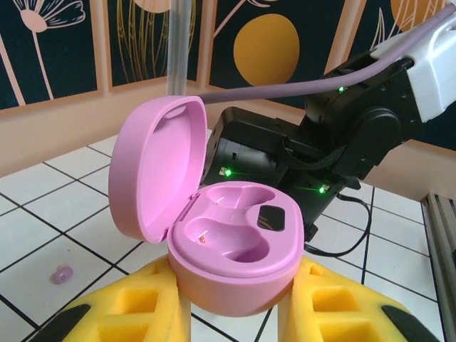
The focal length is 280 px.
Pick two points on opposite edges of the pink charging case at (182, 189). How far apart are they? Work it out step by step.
Actual size ≈ 5.9 cm
Endpoints: (123, 125), (281, 297)
Size in pixels = √((281 − 123)² + (297 − 125)²) = 234 px
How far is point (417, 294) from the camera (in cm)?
39.5
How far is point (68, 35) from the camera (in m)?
0.527
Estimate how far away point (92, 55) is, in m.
0.585
